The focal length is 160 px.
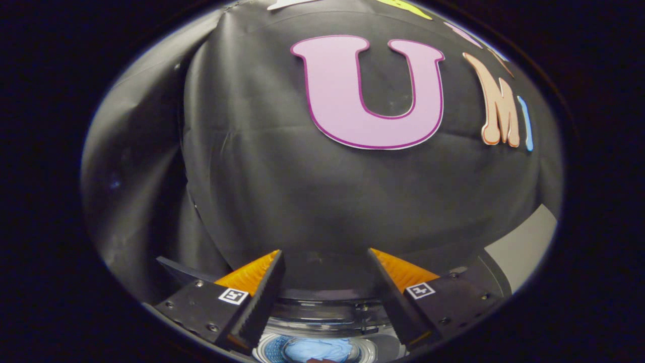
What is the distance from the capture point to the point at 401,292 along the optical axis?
7.4 cm

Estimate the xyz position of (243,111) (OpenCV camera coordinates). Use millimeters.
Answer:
(-158, -166, 253)

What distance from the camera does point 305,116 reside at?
0.274 m

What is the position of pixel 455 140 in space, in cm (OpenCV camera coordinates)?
(27.3, -11.6, 25.5)

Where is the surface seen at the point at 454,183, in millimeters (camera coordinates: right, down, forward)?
(297, -13, 298)

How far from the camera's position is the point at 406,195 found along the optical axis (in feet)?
1.060

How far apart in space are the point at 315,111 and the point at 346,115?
0.190 feet

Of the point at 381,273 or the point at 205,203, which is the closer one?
the point at 381,273

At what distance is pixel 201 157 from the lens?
254 mm

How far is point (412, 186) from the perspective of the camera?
1.031 feet

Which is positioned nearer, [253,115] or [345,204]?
[253,115]

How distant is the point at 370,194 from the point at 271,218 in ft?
0.715

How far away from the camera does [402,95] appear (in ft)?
0.768

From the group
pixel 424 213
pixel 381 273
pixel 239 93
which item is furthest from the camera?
pixel 424 213

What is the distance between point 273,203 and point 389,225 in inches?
10.40

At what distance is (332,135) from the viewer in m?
0.287

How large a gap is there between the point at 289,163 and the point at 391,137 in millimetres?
200

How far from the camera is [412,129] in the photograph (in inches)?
10.34

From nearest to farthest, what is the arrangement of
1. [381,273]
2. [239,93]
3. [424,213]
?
[381,273] < [239,93] < [424,213]

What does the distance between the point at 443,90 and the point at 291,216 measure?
1.469 feet

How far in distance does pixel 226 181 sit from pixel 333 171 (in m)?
0.218

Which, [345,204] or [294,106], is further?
[345,204]

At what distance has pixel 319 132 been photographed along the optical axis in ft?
0.944
